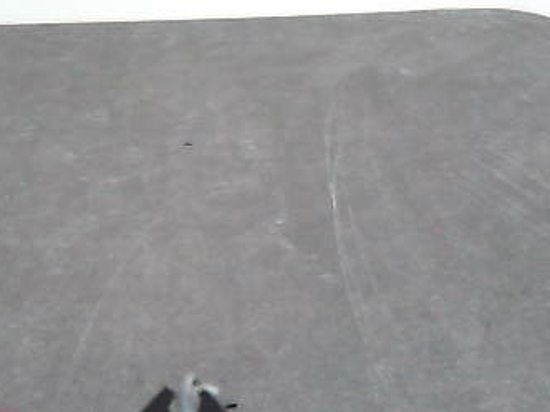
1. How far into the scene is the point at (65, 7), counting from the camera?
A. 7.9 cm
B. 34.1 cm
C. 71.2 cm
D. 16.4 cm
C
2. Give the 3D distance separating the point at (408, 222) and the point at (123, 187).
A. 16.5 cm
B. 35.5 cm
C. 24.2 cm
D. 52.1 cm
A
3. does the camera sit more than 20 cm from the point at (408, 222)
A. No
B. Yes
B
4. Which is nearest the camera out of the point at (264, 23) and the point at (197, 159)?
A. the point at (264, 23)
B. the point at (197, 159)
B
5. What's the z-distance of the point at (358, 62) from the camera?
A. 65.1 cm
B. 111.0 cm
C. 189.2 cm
A
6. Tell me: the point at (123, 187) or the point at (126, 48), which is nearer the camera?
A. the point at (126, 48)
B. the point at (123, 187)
B
